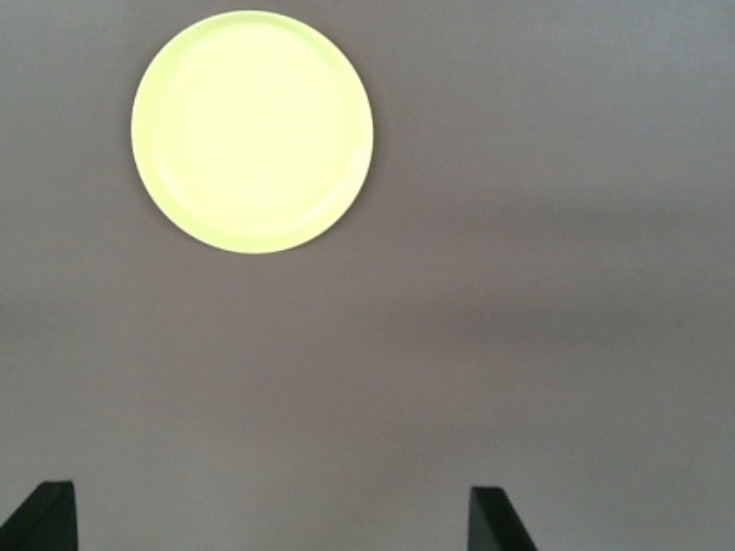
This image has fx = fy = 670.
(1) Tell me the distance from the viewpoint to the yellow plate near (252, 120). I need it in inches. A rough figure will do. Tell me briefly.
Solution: Estimated at 21 inches.
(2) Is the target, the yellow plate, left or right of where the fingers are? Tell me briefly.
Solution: Left for the yellow plate.
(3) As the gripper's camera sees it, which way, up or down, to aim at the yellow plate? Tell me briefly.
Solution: Nudge it up.
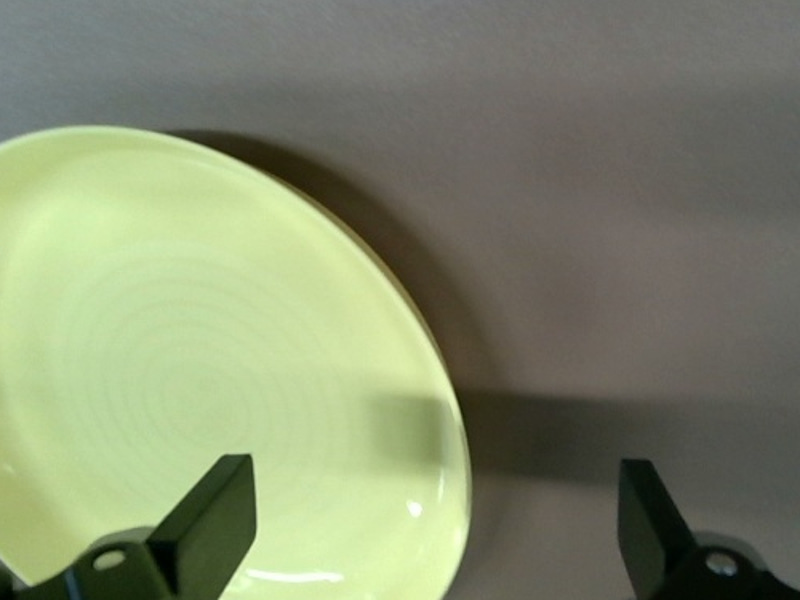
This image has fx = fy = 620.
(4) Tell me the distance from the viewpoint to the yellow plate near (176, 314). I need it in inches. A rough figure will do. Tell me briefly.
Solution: Estimated at 7 inches.
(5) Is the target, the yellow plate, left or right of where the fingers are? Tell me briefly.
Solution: Left for the yellow plate.
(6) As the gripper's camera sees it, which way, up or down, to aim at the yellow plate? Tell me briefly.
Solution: Nudge it up.
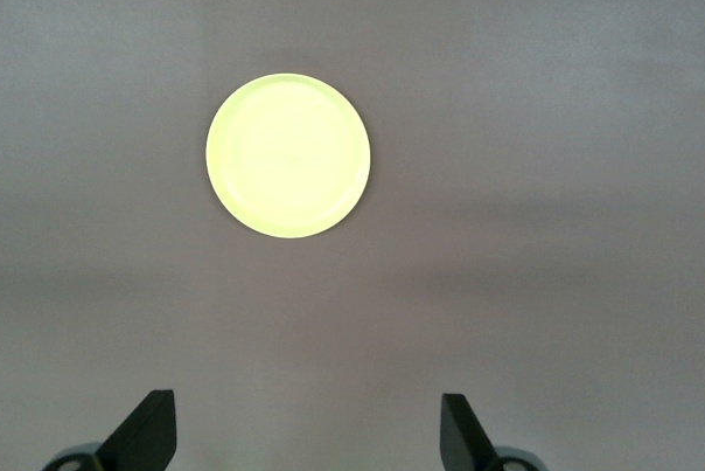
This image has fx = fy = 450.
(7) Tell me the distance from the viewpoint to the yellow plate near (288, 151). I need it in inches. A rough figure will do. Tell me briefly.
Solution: Estimated at 21 inches.
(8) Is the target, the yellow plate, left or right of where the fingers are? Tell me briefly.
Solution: Left for the yellow plate.
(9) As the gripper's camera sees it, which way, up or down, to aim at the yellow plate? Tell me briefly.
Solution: Nudge it up.
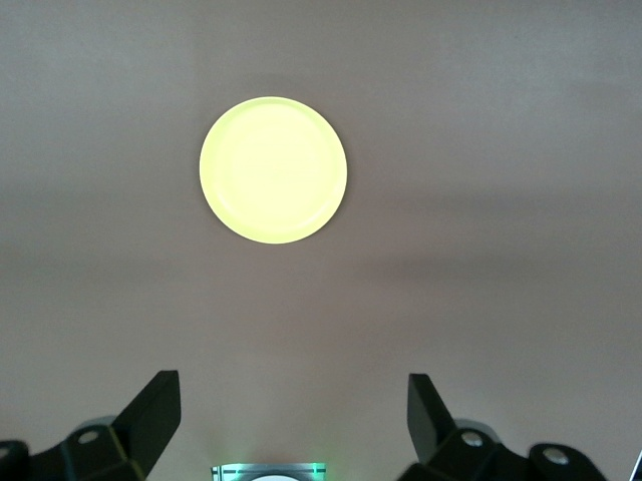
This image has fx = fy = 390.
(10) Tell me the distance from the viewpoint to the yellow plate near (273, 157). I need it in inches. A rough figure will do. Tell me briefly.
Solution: Estimated at 20 inches.
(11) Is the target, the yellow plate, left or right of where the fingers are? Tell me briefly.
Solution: Left for the yellow plate.
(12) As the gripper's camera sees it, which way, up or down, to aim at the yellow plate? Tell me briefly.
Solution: Nudge it up.
